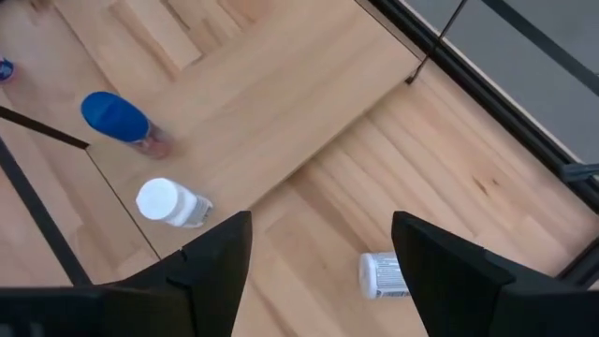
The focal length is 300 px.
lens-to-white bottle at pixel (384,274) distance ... 32.4 centimetres
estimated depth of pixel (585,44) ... 135.4 centimetres
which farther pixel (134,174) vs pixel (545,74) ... Pixel (545,74)
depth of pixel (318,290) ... 37.6 centimetres
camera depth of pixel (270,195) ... 40.7 centimetres
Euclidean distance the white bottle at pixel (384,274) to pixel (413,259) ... 25.5 centimetres
